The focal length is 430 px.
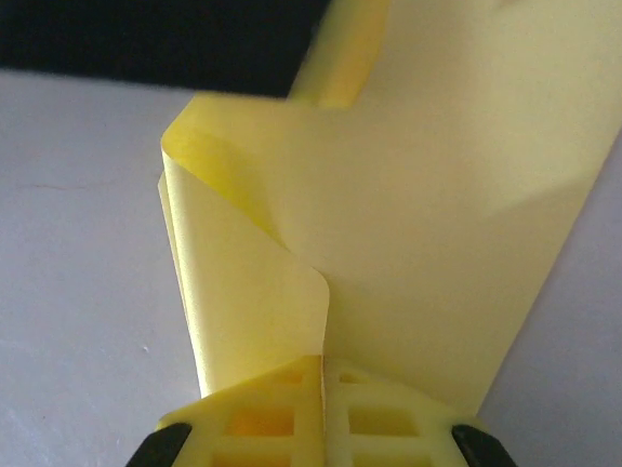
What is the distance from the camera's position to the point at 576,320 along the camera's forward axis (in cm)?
8.3

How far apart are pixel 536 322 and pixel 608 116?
1.76 inches

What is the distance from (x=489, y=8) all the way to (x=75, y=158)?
0.124 meters

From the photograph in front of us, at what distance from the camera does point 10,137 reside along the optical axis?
5.69 inches

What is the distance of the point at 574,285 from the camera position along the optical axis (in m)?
0.083

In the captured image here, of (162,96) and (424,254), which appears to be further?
(162,96)

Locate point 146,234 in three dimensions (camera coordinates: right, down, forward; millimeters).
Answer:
(-46, 0, 120)

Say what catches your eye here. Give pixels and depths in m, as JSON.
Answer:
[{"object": "paper", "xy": [437, 214], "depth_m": 0.093}]

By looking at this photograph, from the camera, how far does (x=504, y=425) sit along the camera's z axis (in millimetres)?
85

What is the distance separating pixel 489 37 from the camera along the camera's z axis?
0.310 feet

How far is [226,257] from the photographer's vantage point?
4.27 inches

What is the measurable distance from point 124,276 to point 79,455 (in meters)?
0.051

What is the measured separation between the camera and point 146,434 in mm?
113

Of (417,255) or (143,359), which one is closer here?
(417,255)

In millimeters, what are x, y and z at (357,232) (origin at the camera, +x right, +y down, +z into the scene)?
(11, 0, 98)

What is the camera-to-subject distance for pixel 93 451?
118 millimetres

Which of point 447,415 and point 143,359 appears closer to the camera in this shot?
point 447,415

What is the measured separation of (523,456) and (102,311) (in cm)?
11.1
